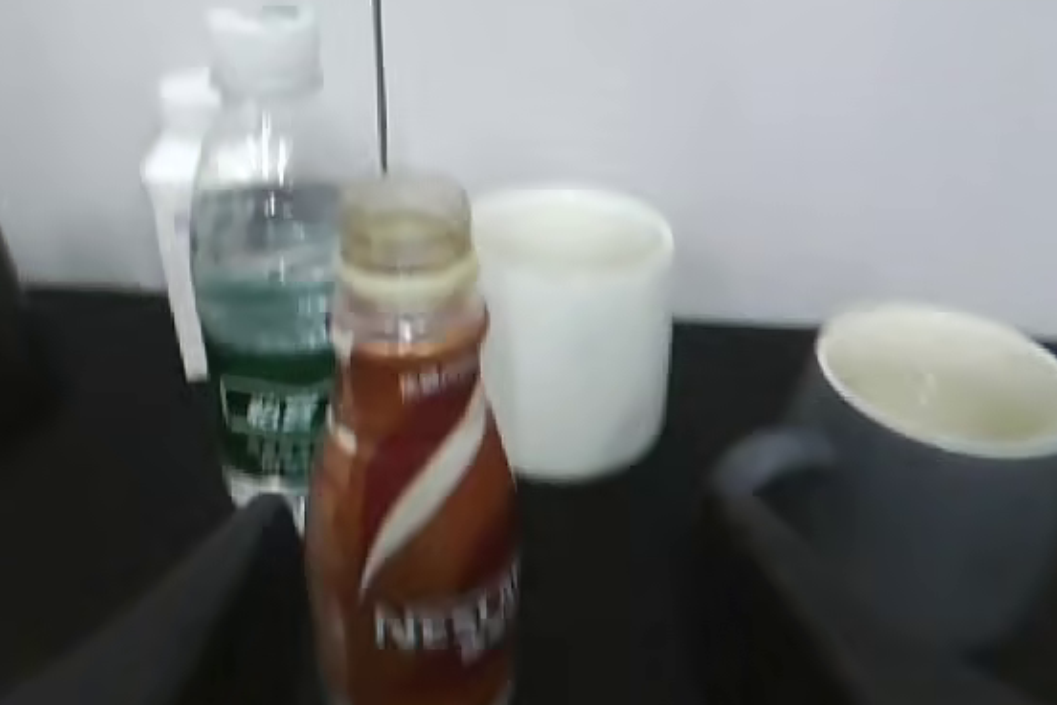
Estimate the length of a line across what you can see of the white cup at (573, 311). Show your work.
Actual span ≈ 12.5 cm
Endpoints: (573, 188), (573, 479)
Span in the image = 479 - 188 = 291 px
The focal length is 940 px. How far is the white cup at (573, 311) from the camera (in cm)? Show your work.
Distance from the camera = focal length * actual span / span in the image = 940 * 12.5 / 291 = 40.4 cm
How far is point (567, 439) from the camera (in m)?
0.37
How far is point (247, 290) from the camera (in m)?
0.29
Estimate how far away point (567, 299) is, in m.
0.34
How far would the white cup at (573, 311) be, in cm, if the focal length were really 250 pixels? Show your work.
Distance from the camera = focal length * actual span / span in the image = 250 * 12.5 / 291 = 10.7 cm
